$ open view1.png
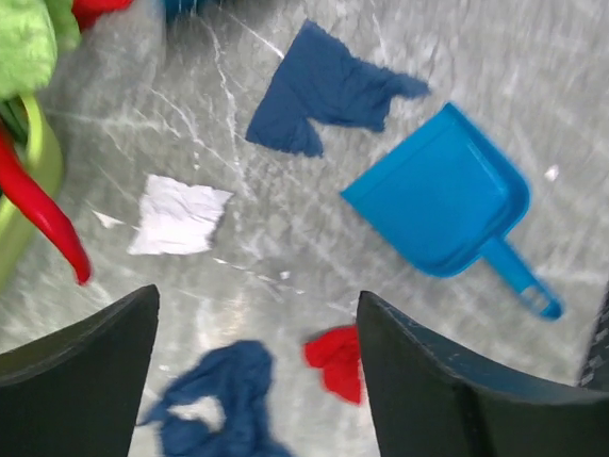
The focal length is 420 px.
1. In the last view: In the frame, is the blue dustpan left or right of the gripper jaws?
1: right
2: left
1: right
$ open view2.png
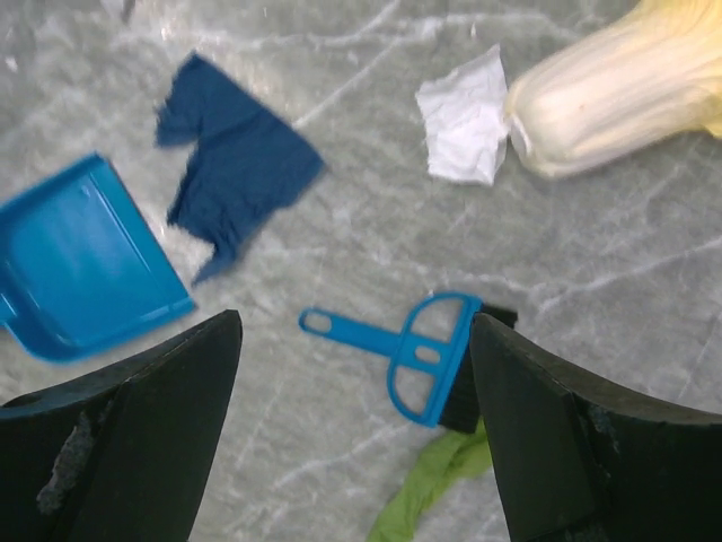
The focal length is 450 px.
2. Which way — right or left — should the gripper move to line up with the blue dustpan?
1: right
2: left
2: left
